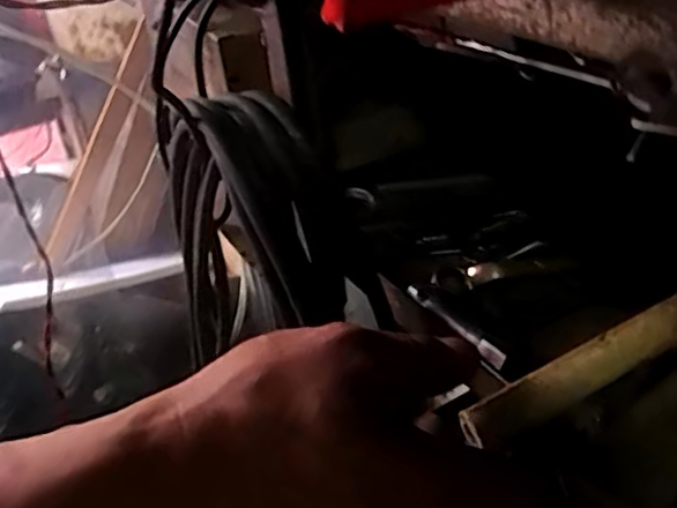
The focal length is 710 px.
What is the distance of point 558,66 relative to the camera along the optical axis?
0.246 metres

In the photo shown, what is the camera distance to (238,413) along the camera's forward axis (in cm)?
25.0

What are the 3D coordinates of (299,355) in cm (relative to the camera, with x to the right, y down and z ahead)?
(-1.4, 3.6, 26.4)

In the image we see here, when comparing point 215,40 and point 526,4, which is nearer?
point 526,4

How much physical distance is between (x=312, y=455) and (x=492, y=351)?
138mm

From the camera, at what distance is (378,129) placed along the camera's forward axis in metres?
0.436

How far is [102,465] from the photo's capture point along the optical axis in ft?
0.779

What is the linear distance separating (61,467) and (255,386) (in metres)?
0.067

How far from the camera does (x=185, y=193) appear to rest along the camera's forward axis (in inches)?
19.75

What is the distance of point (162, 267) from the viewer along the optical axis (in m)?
1.050

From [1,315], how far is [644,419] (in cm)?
88.2

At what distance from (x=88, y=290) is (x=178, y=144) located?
606 millimetres

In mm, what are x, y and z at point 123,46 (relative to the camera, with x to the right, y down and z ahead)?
(-390, -377, 1249)

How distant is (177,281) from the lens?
1.037 meters

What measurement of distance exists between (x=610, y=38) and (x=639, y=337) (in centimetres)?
16.4

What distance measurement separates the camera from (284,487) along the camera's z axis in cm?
25.4

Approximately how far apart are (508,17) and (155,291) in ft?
2.806

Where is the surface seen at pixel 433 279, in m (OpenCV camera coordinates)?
(0.055, 0.013, 0.419)

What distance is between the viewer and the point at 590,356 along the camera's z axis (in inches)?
12.82
